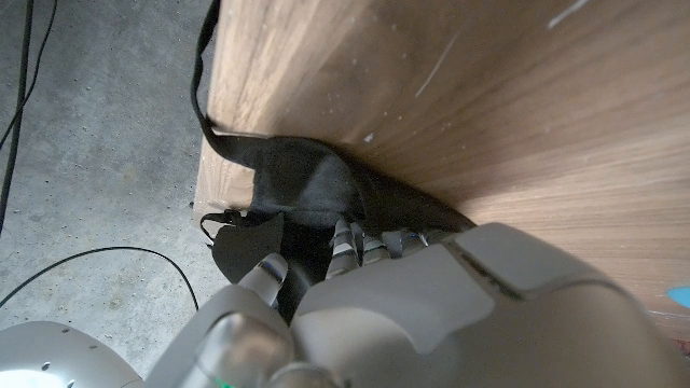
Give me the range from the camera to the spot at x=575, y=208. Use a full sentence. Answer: Looking through the camera, the spot at x=575, y=208 is about 0.12 meters away.
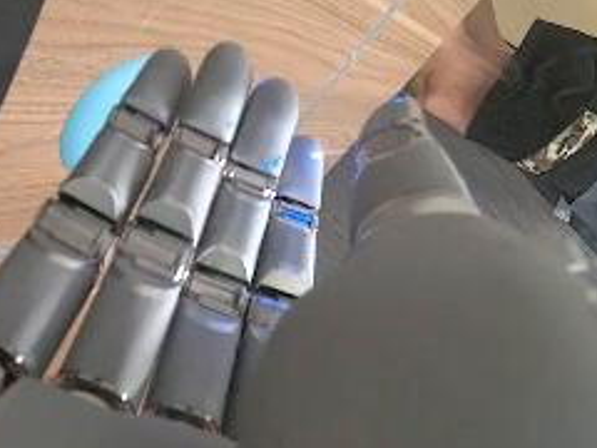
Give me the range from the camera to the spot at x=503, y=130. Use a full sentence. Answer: Looking through the camera, the spot at x=503, y=130 is about 1.11 meters away.
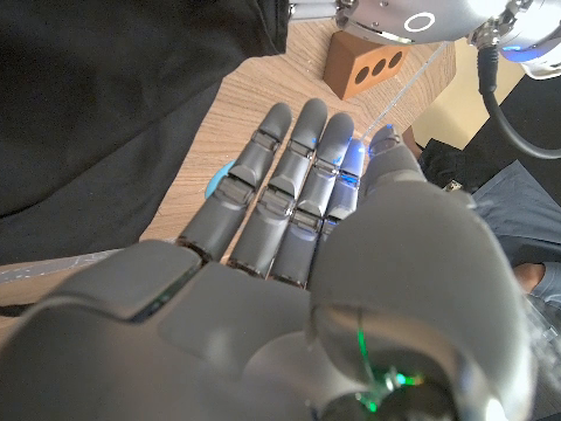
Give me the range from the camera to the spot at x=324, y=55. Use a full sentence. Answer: Looking through the camera, the spot at x=324, y=55 is about 0.29 meters away.
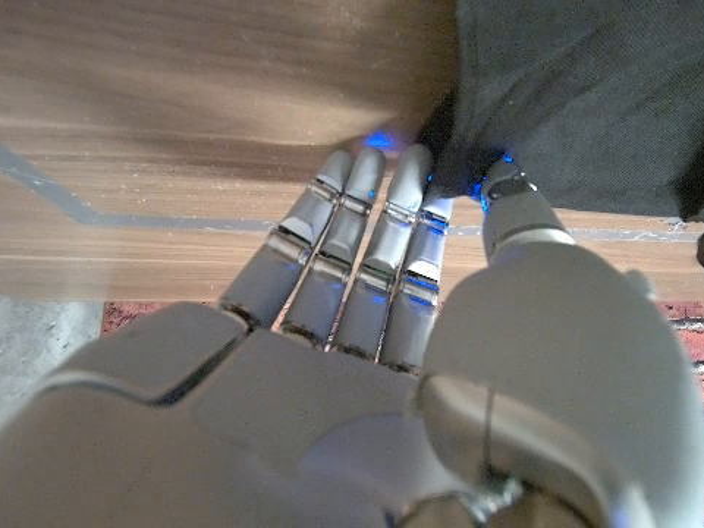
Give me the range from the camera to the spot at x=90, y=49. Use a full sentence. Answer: Looking through the camera, the spot at x=90, y=49 is about 0.11 meters away.
